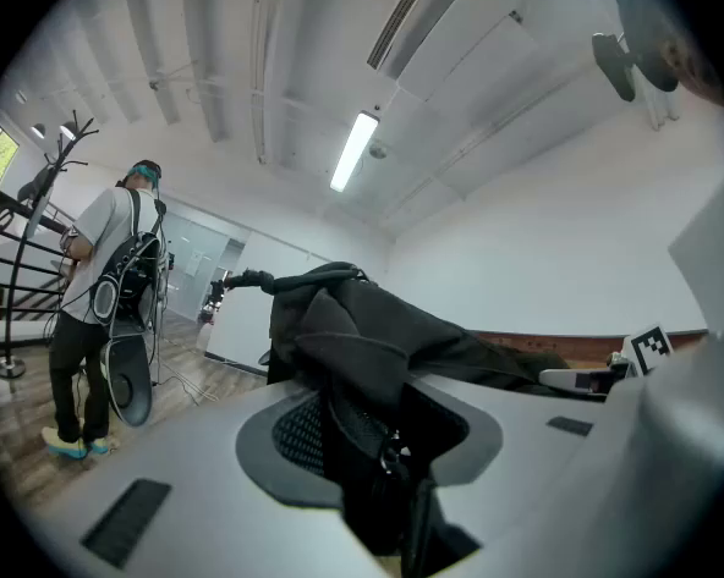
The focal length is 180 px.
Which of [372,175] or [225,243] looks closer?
[372,175]

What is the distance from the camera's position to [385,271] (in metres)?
3.315

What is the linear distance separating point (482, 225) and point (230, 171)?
3.787 m

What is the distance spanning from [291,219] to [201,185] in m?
1.722

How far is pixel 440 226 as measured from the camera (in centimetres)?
224.6

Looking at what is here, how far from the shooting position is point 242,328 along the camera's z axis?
240.7 cm

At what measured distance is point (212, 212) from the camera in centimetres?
230.6

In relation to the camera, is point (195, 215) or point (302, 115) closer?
point (302, 115)

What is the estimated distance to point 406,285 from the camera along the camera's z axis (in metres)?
2.556

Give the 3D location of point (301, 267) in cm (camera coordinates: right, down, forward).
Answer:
(-95.1, -34.5, 280.9)

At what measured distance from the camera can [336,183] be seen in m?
2.151

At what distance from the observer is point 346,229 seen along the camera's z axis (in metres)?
3.112

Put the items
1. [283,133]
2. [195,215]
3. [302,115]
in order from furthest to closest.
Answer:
[195,215], [283,133], [302,115]

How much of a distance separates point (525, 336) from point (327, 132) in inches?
118.19

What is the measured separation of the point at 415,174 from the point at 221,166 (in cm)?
316.4

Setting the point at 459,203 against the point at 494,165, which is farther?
the point at 459,203

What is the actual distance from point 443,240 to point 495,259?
0.839m

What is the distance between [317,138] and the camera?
2061 mm

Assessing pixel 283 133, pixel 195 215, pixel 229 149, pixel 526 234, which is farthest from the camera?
pixel 195 215

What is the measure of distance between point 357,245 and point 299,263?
41.47 inches

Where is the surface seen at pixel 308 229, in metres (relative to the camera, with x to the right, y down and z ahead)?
(-0.872, -0.981, 2.874)

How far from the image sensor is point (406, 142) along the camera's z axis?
1.719 meters

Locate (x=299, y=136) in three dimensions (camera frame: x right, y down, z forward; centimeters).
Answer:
(-89.3, -216.0, 207.7)
